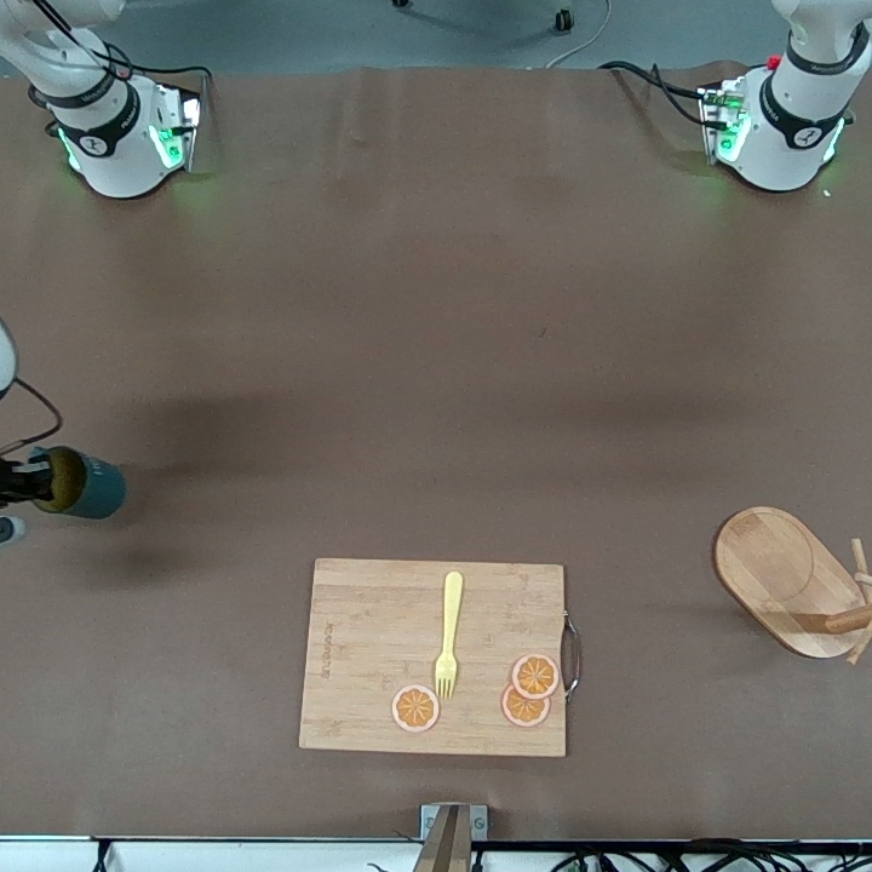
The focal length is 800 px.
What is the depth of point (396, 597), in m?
1.043
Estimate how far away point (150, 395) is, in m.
1.171
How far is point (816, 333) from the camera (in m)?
1.191
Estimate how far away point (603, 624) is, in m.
1.043
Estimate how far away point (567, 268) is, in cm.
123.1
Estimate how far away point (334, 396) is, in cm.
116.5
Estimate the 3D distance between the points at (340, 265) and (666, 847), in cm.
91.6
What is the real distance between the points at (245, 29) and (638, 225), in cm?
177.6
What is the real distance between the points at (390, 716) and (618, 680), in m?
0.292
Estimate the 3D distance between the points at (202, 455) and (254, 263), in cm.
32.2
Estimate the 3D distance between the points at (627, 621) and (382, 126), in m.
0.877
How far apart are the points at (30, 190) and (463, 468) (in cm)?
84.3
